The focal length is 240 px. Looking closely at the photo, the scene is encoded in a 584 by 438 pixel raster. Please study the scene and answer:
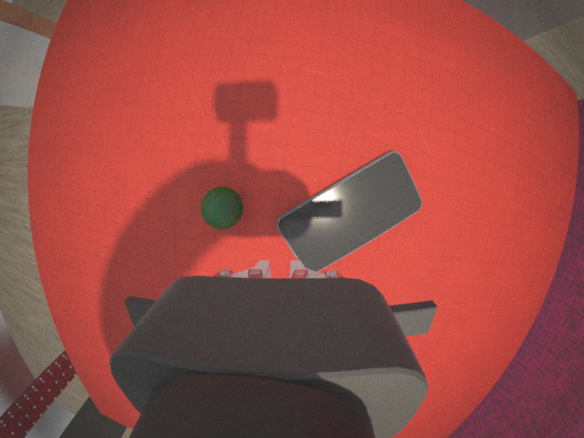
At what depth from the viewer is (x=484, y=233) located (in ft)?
0.781

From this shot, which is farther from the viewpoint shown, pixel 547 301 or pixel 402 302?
pixel 547 301

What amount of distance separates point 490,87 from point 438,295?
0.908 feet

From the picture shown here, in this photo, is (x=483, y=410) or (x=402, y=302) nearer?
(x=402, y=302)

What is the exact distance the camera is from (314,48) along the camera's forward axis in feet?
0.652

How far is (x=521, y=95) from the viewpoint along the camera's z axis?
19.5 centimetres

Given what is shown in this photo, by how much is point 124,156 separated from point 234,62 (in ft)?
0.527

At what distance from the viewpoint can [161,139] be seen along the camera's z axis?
220 millimetres

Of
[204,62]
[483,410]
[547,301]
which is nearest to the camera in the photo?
[204,62]

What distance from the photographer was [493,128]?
209 millimetres

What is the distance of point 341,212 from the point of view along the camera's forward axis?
0.227 m

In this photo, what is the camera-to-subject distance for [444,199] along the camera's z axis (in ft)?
0.756

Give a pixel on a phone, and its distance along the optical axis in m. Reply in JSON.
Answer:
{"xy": [350, 212], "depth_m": 0.227}

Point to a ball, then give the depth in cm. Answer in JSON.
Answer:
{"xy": [221, 208], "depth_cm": 19.6}

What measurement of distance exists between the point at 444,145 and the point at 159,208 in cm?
31.9

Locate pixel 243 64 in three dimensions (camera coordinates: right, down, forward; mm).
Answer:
(-48, -154, 203)

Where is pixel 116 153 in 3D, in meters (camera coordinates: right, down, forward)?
(-0.205, -0.076, 0.222)

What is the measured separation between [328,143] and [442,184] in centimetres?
13.5

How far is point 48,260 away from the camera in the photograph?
258mm
